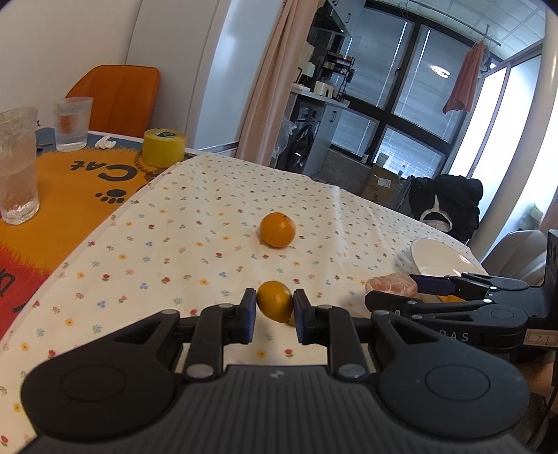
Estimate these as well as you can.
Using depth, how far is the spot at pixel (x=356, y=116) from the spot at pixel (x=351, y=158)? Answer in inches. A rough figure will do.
Estimated: 19 in.
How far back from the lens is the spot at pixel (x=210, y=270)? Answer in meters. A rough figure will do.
It's roughly 0.23 m from the lens.
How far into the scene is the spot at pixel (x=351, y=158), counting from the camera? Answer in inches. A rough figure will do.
Maybe 107 in.
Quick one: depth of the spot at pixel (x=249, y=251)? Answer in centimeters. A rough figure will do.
About 28 cm.
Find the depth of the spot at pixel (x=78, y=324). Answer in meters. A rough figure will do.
About 0.15 m.
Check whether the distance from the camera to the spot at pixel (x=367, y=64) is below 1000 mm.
no
